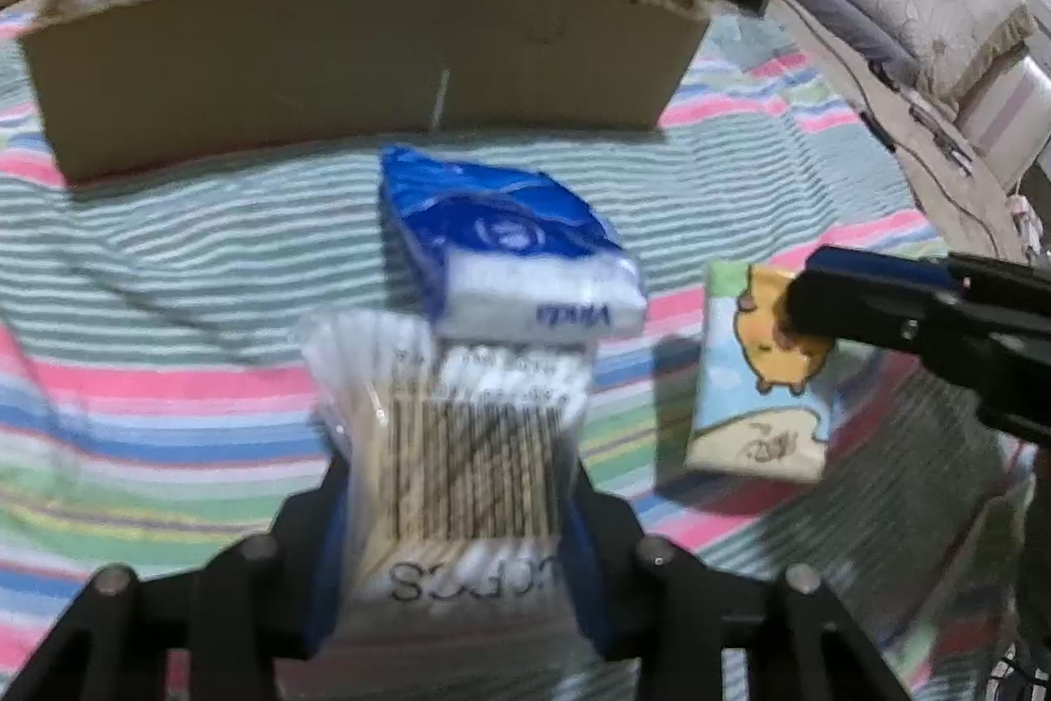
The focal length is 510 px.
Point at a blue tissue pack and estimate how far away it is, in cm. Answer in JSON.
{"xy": [509, 254], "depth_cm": 10.1}
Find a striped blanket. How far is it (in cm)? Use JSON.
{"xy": [42, 384], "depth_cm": 10.3}
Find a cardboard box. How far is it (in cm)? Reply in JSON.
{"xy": [312, 53], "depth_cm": 13.5}
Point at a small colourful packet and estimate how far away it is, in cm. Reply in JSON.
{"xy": [766, 392], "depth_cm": 12.1}
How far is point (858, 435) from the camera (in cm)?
14.6
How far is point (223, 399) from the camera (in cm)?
13.1
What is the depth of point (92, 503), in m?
0.10
